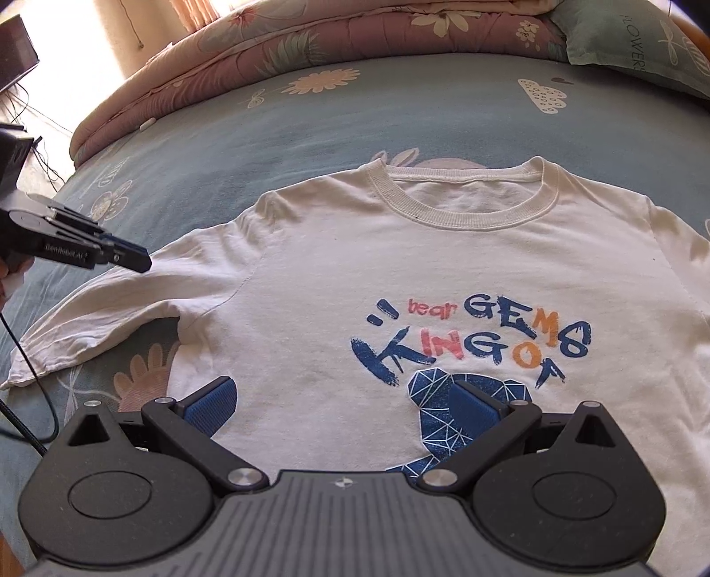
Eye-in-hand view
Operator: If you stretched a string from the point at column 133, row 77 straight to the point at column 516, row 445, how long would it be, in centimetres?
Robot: 122.1
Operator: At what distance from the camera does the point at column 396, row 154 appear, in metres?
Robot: 0.316
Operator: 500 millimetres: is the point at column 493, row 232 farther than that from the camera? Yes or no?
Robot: No
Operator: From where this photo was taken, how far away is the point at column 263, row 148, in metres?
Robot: 0.402
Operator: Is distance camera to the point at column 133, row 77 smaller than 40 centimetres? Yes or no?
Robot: No
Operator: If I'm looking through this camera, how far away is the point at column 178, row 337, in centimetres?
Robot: 25.7
